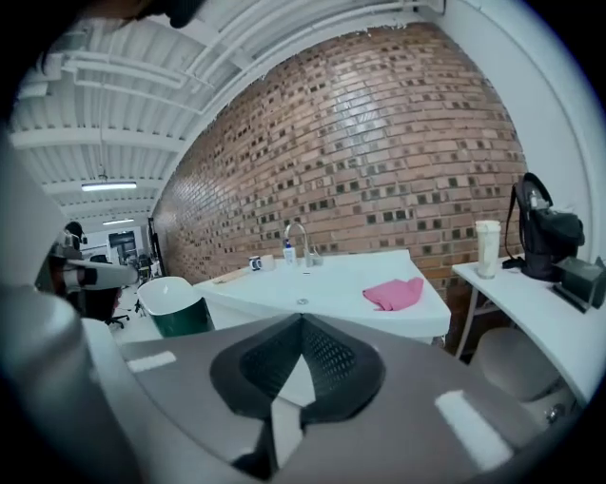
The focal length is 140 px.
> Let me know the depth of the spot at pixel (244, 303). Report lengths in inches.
Roughly 17.4 inches.
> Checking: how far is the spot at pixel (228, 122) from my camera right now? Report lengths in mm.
Estimated at 1066 millimeters.
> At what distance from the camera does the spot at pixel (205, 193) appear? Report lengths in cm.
The spot at pixel (205, 193) sits about 135.2 centimeters away.
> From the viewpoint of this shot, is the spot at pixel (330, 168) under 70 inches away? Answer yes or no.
Yes
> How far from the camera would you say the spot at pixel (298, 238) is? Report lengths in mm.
The spot at pixel (298, 238) sits about 898 millimeters away.
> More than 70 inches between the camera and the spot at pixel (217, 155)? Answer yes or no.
No
